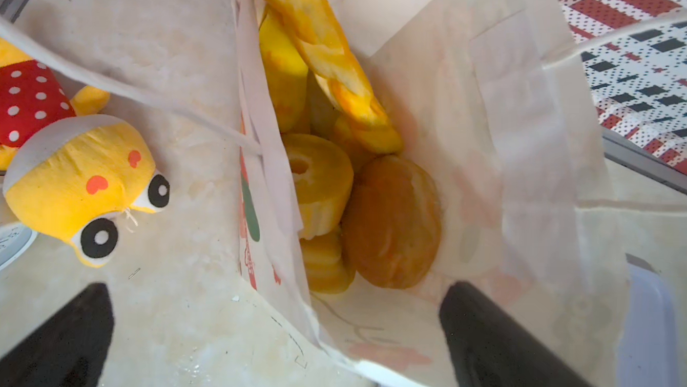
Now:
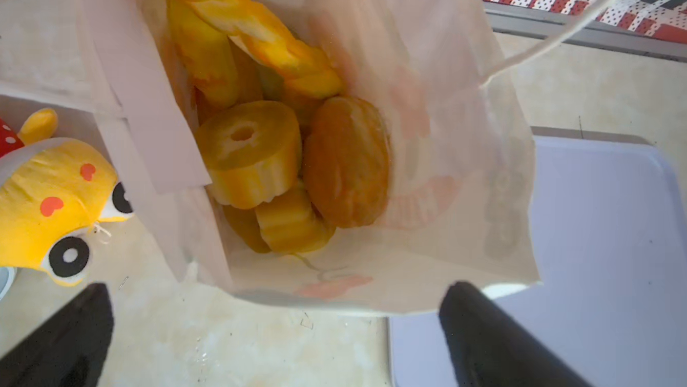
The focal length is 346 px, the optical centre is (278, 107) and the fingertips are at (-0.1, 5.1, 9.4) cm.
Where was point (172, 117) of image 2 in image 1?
[281, 152]
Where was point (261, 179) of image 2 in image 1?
[311, 217]
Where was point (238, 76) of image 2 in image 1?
[303, 109]
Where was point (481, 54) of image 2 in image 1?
[585, 179]
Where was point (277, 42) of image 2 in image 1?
[365, 97]
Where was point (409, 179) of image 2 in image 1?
[461, 262]
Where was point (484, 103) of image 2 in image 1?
[576, 225]
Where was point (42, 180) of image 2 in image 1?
[94, 157]
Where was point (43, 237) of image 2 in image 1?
[81, 213]
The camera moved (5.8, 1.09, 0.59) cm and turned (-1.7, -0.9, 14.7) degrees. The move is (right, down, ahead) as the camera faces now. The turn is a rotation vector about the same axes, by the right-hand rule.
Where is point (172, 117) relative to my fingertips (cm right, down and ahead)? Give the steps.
Match in image 1: (281, 152)
Lens distortion: small
Corrected for the turn = (281, 152) rotated by (1.7, 0.9, -14.7) degrees = (296, 139)
Parallax in x = 296 - 172 = 124 px
Pixels from centre = 296 - 278 = 18 px
Depth = (focal length * move right - pixels from centre * move ahead) / parallax = (346 * 5.8 - 18 * 0.59) / 124 = (2006.8 - 10.62) / 124 = 1996.18 / 124 = 16.1 cm
Right of the camera = (x - centre x) * depth / focal length = (172 - 278) * 16.1 / 346 = -4.9 cm
Down from the camera = (y - centre y) * depth / focal length = (117 - 107) * 16.1 / 346 = 0.5 cm
Offset = (right, down, depth) - fingertips = (-4.9, 0.5, 16.1) - (-0.1, 5.1, 9.4) = (-4.8, -4.6, 6.7) cm
If I closed now, would that point be between the fingertips? no
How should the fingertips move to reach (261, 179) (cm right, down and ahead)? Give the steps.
Match in image 1: (311, 217)
Lens distortion: small
Corrected for the turn = (311, 217) rotated by (1.7, 0.9, -14.7) degrees = (342, 194)
Parallax in x = 342 - 261 = 81 px
Pixels from centre = 342 - 278 = 64 px
Depth = (focal length * move right - pixels from centre * move ahead) / parallax = (346 * 5.8 - 64 * 0.59) / 81 = (2006.8 - 37.76) / 81 = 1969.04 / 81 = 24.3 cm
Right of the camera ~ -1.2 cm
Down from the camera ~ 4.7 cm
Offset = (right, down, depth) - fingertips = (-1.2, 4.7, 24.3) - (-0.1, 5.1, 9.4) = (-1.1, -0.4, 14.9) cm
If I closed now, would that point be between the fingertips? no
